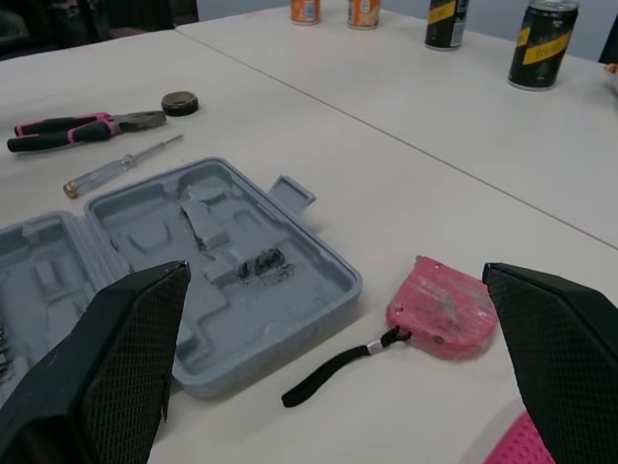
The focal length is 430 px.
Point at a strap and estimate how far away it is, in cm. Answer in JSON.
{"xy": [299, 394], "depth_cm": 21.7}
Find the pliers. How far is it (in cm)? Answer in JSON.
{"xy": [51, 134], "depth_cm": 43.3}
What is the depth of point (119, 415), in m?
0.07
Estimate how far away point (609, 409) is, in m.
0.06
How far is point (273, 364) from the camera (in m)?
0.23
